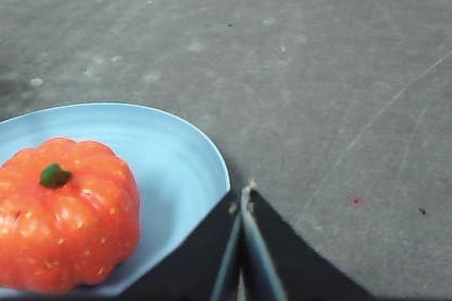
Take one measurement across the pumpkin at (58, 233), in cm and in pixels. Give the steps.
True size ≈ 7.5 cm
Opposite edges: (35, 147), (74, 288)
Size in pixels = √((74 − 35)² + (288 − 147)²) = 146 px
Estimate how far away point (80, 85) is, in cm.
42.3
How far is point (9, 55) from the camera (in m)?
0.48
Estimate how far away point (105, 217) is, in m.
0.23
